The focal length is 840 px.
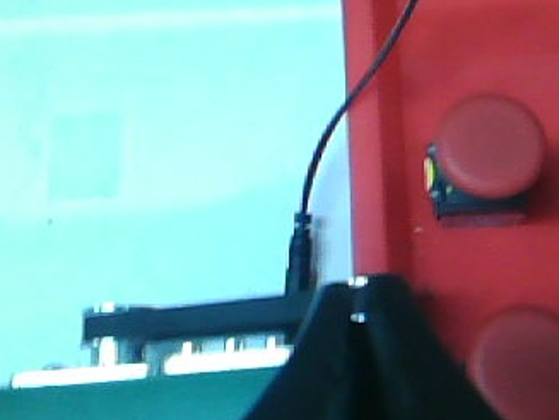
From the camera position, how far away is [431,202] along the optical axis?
32.5 cm

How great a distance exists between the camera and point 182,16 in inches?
15.52

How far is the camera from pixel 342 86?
0.375 m

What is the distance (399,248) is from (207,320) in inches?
3.25

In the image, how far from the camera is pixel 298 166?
36.9cm

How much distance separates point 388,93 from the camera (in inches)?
13.90

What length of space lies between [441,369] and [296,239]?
25.9 centimetres

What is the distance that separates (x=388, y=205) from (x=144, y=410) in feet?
0.388

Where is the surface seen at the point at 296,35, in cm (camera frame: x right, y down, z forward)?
(0.8, -8.1, 38.5)

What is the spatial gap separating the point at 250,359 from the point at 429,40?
0.174 meters

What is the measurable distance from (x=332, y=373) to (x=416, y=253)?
26.5 cm

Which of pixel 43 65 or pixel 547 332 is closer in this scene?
pixel 547 332

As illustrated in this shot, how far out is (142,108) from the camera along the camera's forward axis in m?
0.385

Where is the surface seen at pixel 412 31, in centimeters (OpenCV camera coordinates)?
(6.1, -8.1, 37.5)

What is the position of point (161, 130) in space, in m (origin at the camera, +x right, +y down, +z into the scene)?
(-0.053, -0.036, 0.381)

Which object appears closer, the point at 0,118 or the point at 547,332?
the point at 547,332

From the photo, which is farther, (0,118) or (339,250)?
(0,118)

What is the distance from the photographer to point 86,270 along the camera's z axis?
369mm

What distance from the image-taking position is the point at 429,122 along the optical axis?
0.363m

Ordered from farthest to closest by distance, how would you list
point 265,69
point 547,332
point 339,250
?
point 265,69, point 339,250, point 547,332

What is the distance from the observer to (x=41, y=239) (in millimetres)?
375

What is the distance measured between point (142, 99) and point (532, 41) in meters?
0.179

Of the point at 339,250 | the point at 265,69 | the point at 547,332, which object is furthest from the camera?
the point at 265,69
